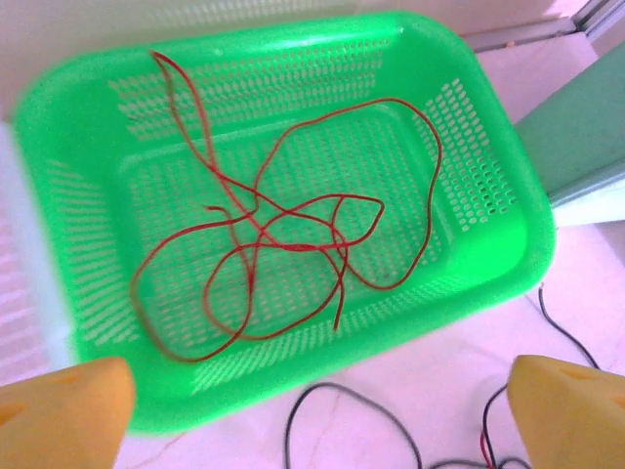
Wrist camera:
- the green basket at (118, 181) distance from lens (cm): 33.8
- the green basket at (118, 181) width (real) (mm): 363
